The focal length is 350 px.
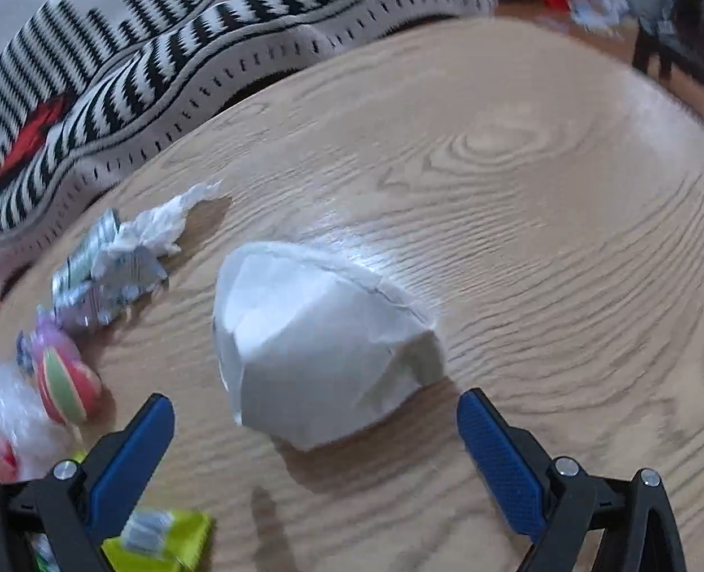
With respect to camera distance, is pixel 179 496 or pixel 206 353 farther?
pixel 206 353

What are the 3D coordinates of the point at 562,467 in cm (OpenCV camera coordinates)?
(5.3, 4.3, 6.6)

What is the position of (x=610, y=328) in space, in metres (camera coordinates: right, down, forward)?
(0.112, 0.017, 0.118)

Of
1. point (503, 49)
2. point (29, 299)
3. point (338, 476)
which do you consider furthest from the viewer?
point (29, 299)

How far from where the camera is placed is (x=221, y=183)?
0.239m

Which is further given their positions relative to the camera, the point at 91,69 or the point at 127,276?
the point at 91,69

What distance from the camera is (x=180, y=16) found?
0.720 m

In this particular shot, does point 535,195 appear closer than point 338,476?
No

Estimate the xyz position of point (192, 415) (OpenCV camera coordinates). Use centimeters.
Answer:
(-7.9, 6.6, 15.4)

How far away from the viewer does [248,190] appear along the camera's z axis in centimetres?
22.3

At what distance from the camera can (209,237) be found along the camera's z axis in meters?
0.212

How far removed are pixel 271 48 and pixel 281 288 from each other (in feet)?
2.178

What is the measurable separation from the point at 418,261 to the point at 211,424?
126mm

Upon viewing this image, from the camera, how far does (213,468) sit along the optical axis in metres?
0.137

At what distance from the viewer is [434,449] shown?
11.9 cm

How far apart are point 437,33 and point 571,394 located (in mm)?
334

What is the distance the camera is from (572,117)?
0.582ft

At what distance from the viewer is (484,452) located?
0.299 ft

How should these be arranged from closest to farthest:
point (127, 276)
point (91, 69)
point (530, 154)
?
point (530, 154) → point (127, 276) → point (91, 69)

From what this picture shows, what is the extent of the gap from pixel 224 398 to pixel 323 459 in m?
0.058

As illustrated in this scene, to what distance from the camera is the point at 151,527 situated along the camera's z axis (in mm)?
109

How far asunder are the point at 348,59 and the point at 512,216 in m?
0.238

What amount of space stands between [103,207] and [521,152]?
0.387 meters
